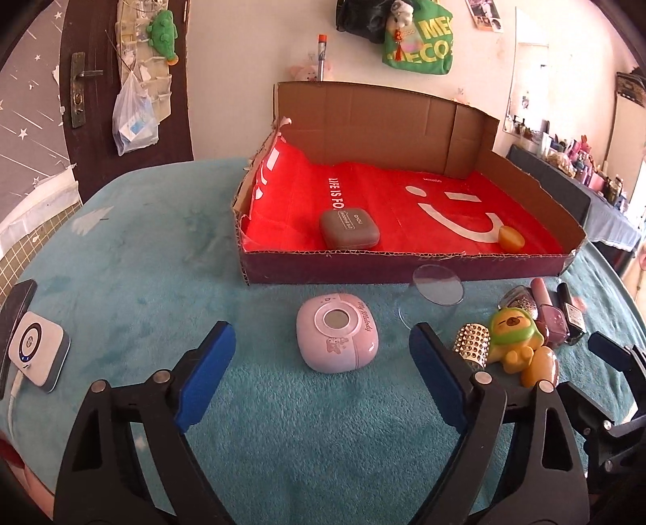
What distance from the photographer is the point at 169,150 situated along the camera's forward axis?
96.1 cm

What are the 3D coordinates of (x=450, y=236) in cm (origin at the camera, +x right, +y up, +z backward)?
(14.0, 2.3, -24.1)

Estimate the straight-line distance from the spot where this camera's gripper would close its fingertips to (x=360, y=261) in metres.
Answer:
0.050

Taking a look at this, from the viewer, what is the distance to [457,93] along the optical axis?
3.027 feet

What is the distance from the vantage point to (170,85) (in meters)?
0.758

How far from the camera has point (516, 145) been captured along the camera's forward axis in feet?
3.320

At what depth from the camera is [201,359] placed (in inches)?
3.09

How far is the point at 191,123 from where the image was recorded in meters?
1.087

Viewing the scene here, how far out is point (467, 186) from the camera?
366 millimetres

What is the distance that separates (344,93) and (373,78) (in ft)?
2.954

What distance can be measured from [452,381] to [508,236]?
0.238m

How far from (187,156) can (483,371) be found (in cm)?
147.3

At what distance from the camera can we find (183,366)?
7.2cm

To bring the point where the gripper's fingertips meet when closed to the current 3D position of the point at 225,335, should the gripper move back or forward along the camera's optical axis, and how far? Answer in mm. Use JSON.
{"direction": "back", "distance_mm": 31}

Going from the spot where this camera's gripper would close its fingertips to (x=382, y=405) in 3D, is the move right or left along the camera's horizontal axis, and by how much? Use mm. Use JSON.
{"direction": "right", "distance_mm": 34}

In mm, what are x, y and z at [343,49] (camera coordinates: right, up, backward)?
(106, 952, -842)

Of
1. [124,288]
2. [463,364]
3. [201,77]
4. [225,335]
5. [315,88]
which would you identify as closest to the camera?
[463,364]

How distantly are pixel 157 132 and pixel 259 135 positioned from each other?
0.567 meters

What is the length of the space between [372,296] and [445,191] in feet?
0.851

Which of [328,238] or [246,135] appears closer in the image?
[328,238]

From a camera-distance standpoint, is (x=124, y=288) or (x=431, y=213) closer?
(x=124, y=288)

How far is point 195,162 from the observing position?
41.2 centimetres

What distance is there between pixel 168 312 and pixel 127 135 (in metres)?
0.808

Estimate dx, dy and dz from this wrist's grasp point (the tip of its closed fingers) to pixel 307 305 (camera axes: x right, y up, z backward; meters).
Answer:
(-0.008, 0.006, -0.017)

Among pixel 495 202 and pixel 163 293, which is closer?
pixel 163 293

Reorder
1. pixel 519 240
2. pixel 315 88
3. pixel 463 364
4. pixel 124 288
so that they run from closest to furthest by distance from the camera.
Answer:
pixel 463 364, pixel 124 288, pixel 519 240, pixel 315 88

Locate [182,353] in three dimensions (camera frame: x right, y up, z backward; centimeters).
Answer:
(-8.8, -6.0, -13.2)
